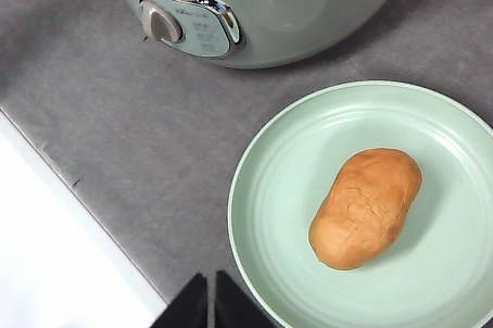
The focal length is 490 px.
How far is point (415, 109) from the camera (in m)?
0.369
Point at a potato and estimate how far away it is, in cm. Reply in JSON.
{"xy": [359, 218], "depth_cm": 31.5}
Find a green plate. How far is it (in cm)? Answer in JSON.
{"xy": [444, 278], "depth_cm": 33.4}
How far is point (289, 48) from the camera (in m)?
0.384
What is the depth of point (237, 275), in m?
0.383
